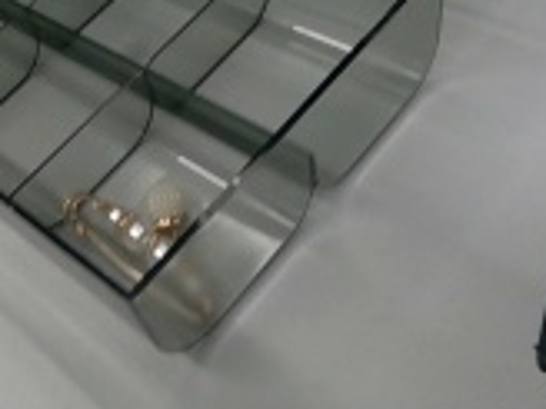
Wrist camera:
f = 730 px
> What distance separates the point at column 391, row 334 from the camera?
19 centimeters
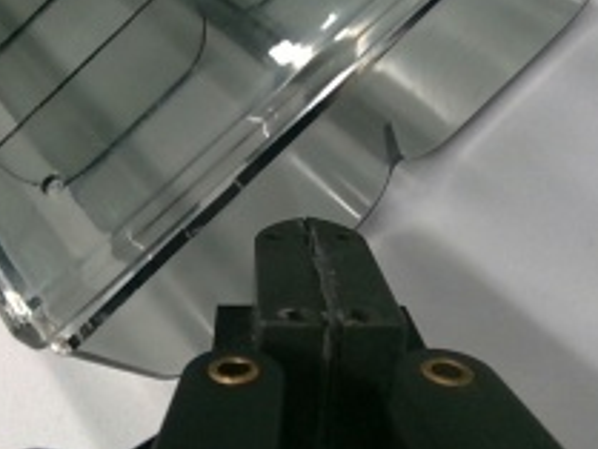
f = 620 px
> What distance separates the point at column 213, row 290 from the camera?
12 centimeters
